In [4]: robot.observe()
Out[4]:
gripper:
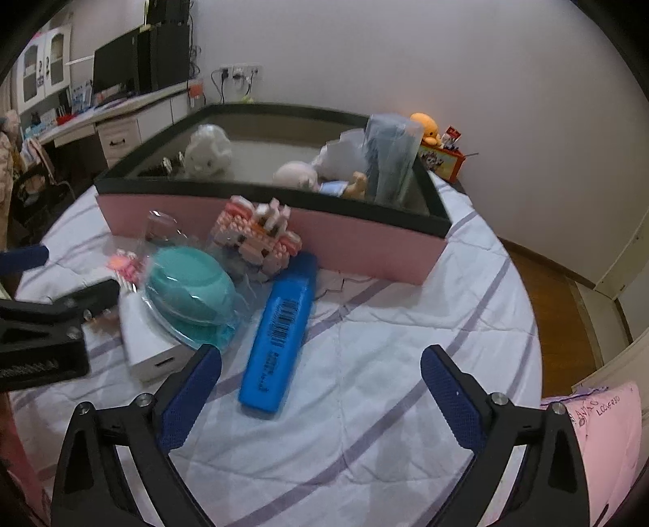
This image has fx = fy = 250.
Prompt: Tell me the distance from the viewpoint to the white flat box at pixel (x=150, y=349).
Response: 0.102 metres

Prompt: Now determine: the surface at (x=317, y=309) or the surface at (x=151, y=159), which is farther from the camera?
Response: the surface at (x=151, y=159)

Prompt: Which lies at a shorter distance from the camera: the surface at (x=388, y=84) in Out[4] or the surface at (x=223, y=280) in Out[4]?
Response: the surface at (x=223, y=280) in Out[4]

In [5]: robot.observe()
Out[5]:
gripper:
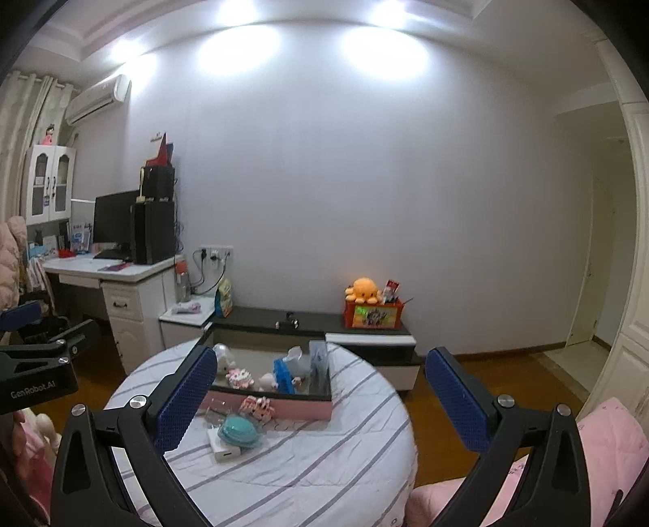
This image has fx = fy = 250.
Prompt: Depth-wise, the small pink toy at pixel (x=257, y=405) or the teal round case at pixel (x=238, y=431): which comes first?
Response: the teal round case

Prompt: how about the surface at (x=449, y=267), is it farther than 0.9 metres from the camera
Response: yes

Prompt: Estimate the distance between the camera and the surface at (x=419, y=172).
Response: 1.379 metres

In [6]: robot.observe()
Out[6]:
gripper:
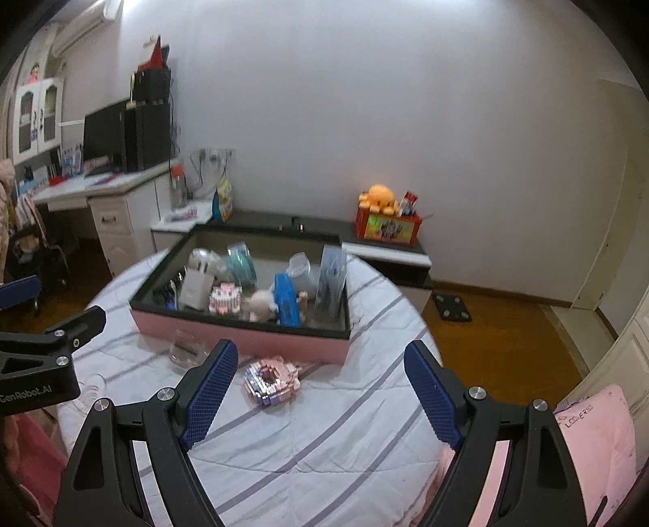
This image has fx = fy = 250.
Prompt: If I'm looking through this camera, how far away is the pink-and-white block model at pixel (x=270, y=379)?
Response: 0.242 metres

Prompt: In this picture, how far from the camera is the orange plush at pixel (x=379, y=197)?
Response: 1.154 metres

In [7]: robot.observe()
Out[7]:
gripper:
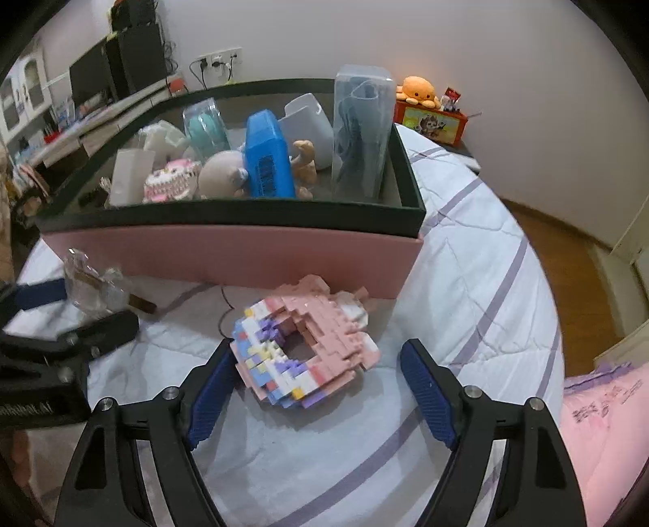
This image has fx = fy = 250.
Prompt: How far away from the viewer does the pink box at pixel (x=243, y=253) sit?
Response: 0.106 metres

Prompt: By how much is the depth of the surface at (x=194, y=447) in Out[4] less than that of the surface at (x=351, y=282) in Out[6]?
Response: 0.331 metres

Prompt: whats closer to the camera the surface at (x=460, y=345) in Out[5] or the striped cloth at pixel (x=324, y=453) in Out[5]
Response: the striped cloth at pixel (x=324, y=453) in Out[5]

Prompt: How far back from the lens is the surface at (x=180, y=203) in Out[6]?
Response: 1.255 metres

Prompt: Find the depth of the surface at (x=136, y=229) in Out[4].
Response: 0.163 metres

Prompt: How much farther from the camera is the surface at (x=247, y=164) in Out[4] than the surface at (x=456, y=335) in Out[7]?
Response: 0.143 metres

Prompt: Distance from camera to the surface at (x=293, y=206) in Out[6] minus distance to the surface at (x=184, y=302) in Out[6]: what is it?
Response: 1.089 metres

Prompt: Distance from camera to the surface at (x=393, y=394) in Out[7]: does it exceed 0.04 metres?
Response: yes

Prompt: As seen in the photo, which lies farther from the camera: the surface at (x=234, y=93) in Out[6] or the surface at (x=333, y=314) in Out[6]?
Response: the surface at (x=234, y=93) in Out[6]

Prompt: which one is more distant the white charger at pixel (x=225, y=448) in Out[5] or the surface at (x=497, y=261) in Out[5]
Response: the surface at (x=497, y=261) in Out[5]

